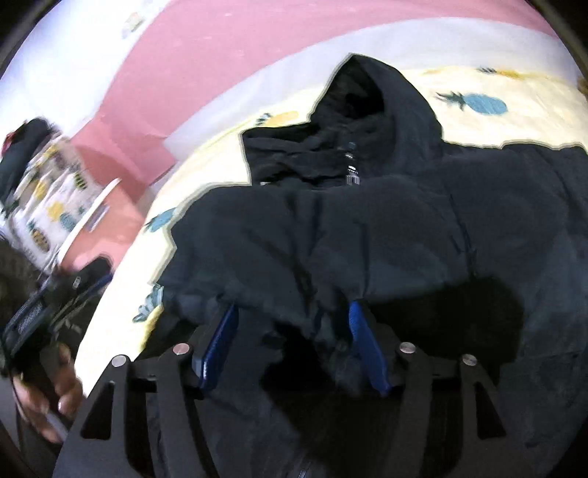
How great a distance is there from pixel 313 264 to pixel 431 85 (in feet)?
1.779

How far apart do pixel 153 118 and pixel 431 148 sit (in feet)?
3.437

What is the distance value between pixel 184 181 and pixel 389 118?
2.028ft

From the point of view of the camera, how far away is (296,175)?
0.262 meters

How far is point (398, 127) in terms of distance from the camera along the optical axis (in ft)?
0.639

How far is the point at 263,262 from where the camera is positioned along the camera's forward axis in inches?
5.62

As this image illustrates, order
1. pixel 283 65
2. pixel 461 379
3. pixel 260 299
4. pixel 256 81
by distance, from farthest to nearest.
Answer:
1. pixel 256 81
2. pixel 283 65
3. pixel 260 299
4. pixel 461 379

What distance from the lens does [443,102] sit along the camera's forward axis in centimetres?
30.5

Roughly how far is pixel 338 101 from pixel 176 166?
0.942 meters

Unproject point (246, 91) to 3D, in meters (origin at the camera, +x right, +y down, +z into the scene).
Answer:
(-0.150, -0.502, 0.607)

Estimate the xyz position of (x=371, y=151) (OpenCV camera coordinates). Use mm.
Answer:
(83, -98, 213)

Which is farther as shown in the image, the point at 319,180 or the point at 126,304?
the point at 126,304

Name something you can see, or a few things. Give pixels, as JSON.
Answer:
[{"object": "black padded hooded jacket", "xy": [367, 228]}]

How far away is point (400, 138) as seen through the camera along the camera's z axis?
194 mm

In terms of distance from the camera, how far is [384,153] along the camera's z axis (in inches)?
8.11

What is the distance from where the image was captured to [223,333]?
8.6 cm

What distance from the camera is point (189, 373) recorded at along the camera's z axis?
0.061 metres

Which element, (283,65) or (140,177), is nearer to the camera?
(283,65)
